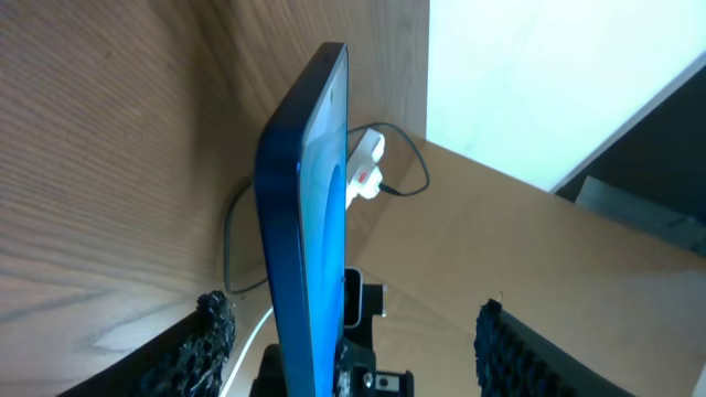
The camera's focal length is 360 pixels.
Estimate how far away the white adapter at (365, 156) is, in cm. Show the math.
True size: about 11.0 cm
Opposite edges: (363, 196), (367, 129)
Size in pixels = sqrt((367 - 363)^2 + (196 - 129)^2) = 67 px
Depth = focal length * true size / size in pixels = 360 * 11.0 / 67 = 59.1 cm
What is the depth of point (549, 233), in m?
0.887
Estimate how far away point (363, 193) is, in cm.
57.7
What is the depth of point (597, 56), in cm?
51.1
